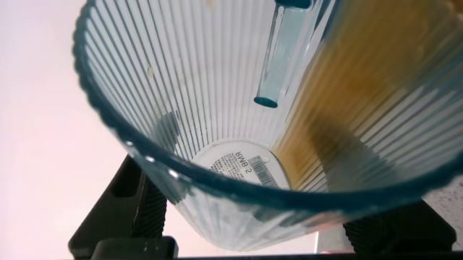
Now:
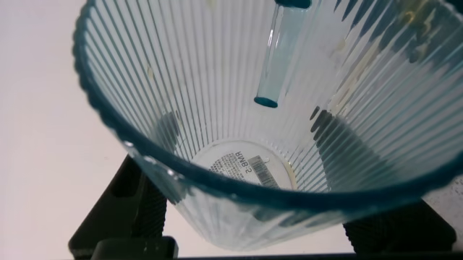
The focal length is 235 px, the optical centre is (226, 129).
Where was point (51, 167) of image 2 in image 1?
out of view
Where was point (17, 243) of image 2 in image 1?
out of view
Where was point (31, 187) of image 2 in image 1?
out of view
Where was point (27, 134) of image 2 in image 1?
out of view
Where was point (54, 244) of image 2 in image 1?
out of view
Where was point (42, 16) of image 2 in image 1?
out of view
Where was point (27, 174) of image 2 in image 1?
out of view
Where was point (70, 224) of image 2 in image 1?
out of view
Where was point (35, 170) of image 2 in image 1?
out of view
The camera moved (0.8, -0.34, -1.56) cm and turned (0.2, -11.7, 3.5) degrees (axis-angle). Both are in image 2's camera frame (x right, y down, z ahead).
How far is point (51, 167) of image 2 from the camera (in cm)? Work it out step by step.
Same point in image 1: out of view, so can't triangulate
Depth: about 34.7 cm
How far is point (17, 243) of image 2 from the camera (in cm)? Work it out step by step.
Same point in image 1: out of view, so can't triangulate
Depth: about 32.3 cm
